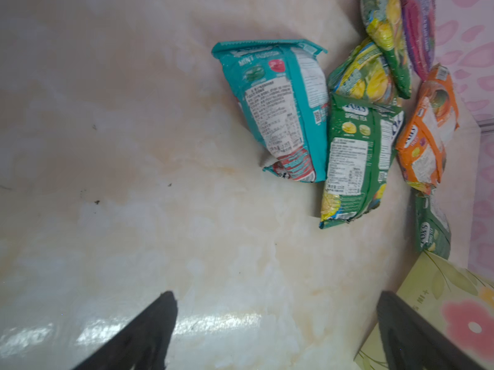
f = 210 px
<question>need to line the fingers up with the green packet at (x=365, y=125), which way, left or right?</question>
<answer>Right.</answer>
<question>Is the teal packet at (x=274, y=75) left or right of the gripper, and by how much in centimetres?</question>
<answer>0.2 cm to the left.</answer>
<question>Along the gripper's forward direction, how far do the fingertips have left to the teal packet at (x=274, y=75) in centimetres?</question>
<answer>13.7 cm.</answer>
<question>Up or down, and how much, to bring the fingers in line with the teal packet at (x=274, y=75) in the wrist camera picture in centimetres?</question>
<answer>8.6 cm up.</answer>
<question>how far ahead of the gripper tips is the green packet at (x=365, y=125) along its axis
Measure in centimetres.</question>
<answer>18.3 cm.</answer>
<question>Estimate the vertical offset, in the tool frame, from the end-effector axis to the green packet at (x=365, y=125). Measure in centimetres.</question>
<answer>3.6 cm up.</answer>
